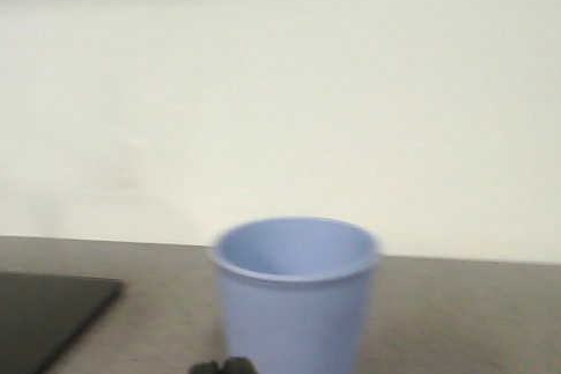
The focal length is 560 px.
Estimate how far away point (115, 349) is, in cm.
40.3
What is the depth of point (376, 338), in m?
0.402
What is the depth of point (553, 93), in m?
0.465
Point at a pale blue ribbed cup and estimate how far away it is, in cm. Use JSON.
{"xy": [309, 257], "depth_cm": 32.0}
